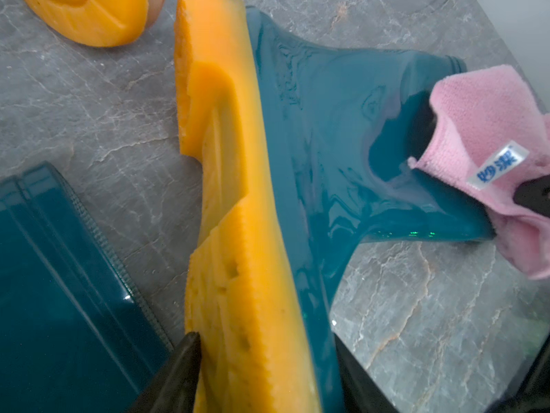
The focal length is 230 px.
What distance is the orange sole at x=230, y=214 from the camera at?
About 2.8 in.
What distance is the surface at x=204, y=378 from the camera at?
About 3.1 in.
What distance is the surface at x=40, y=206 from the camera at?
About 3.5 in.
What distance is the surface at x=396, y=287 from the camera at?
About 6.9 in.
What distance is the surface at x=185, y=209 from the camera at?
About 5.3 in.
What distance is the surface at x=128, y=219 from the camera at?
About 4.8 in.
